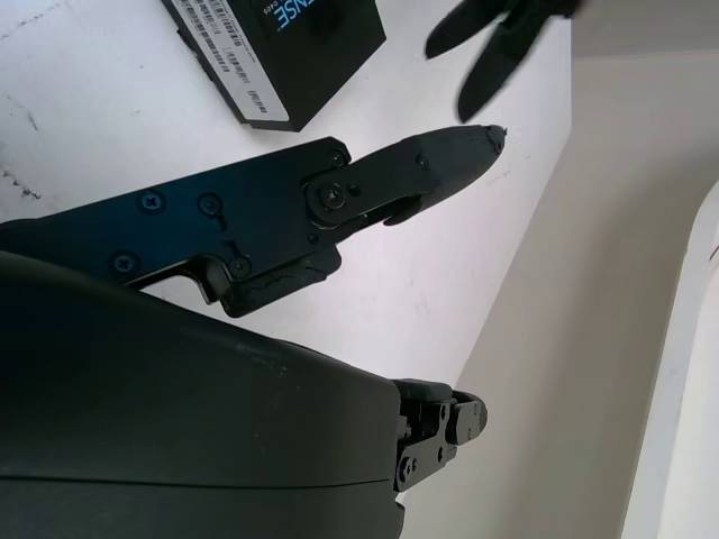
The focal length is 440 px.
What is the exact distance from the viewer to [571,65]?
0.837m

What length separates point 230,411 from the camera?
0.063 meters

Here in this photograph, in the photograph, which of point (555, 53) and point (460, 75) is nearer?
point (460, 75)

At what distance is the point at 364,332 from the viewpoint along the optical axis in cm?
44.6

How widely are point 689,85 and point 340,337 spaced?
1152 millimetres

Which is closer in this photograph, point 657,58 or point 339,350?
point 339,350

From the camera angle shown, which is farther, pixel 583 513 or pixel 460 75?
pixel 583 513

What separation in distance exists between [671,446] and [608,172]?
66.2 cm

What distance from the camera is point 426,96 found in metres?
0.437

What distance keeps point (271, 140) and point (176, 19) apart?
0.089 metres

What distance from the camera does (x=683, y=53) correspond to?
109.0cm

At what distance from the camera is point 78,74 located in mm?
195

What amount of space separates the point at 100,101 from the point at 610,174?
1.117 meters

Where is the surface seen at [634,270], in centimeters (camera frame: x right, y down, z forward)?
(58.1, -0.1, 95.9)

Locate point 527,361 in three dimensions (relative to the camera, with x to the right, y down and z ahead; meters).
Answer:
(0.334, 0.191, 0.928)

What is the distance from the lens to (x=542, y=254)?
3.368 ft

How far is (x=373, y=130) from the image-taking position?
1.247 ft

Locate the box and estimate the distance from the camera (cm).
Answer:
[282,44], 22.4 cm
